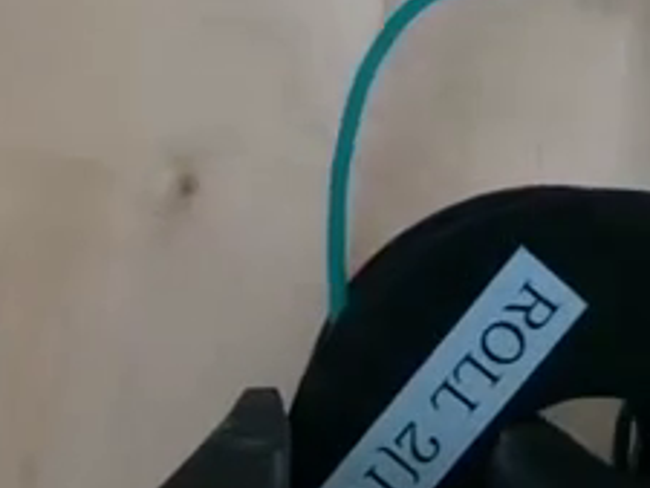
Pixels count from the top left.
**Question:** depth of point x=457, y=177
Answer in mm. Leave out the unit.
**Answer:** 163

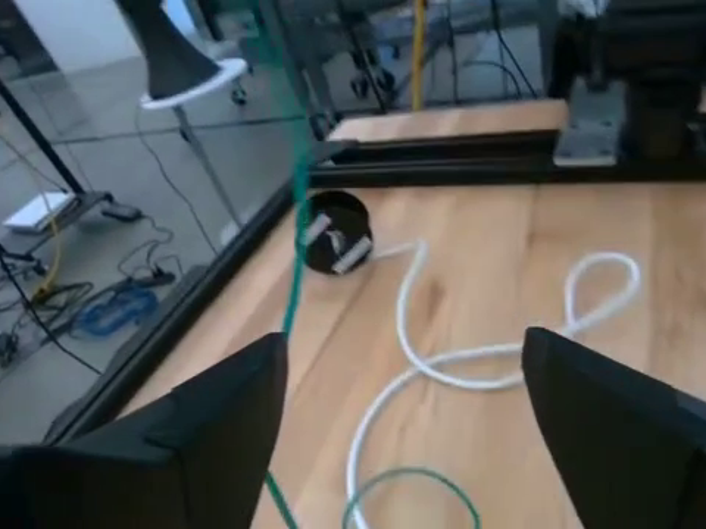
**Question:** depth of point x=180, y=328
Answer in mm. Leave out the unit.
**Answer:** 427

